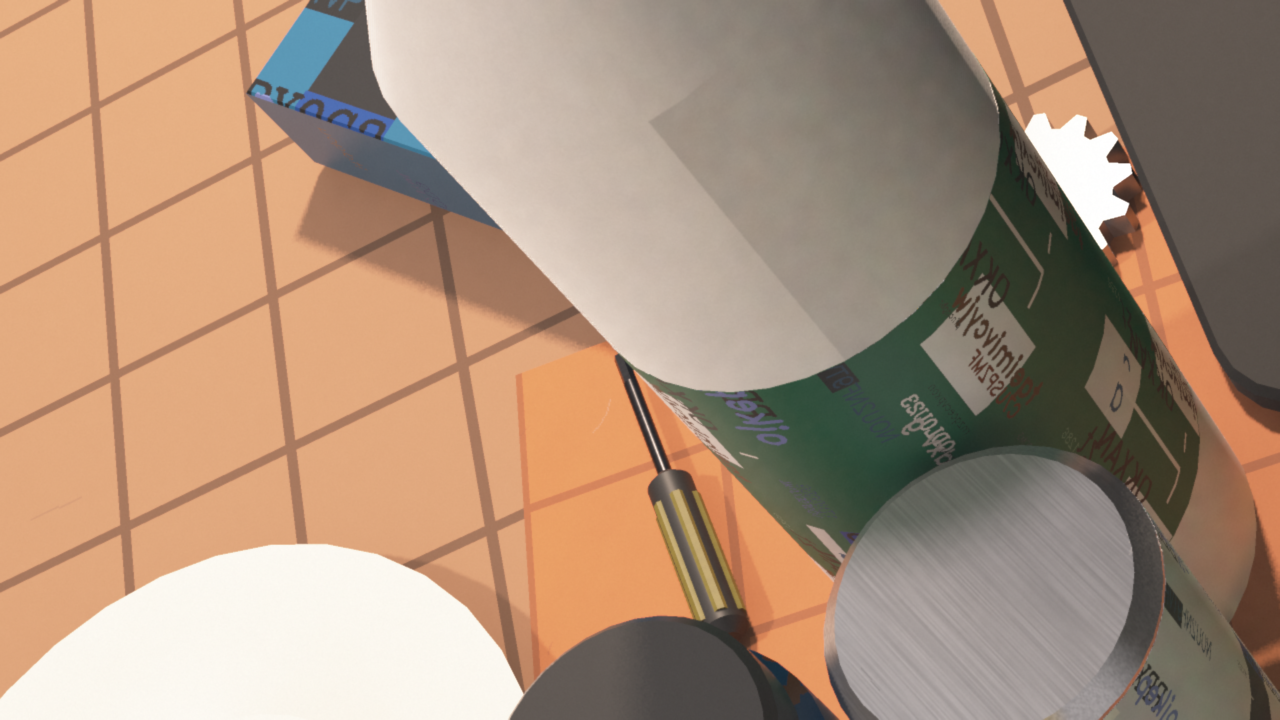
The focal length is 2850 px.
> How far back from the lens is the spot at pixel [911, 664]?
(a) 1.086 metres (b) 0.514 metres (c) 2.292 metres
(b)
> Which one's further back, the spot at pixel [1217, 699] or the screwdriver at pixel [687, 528]?
(a) the screwdriver at pixel [687, 528] (b) the spot at pixel [1217, 699]
(a)
> What depth would a depth sensor at the camera report for the spot at pixel [675, 692]?
(a) 0.520 metres (b) 0.253 metres (c) 0.123 metres
(a)
> Depth of the spot at pixel [629, 663] from the viewer?
(a) 0.528 metres (b) 0.794 metres
(a)
> what is distance between the spot at pixel [1217, 699] and the screwdriver at pixel [687, 528]
(a) 0.198 metres (b) 0.493 metres (c) 0.312 metres
(a)
> Between the spot at pixel [761, 513] and the spot at pixel [454, 170], what's closest to the camera?
(a) the spot at pixel [454, 170] (b) the spot at pixel [761, 513]
(a)
> Let me know the depth of the spot at pixel [1231, 237].
(a) 0.667 metres (b) 0.326 metres
(a)
> Measure the spot at pixel [1231, 237] to the spot at pixel [675, 692], straight line.
(a) 0.378 metres (b) 0.217 metres
(b)
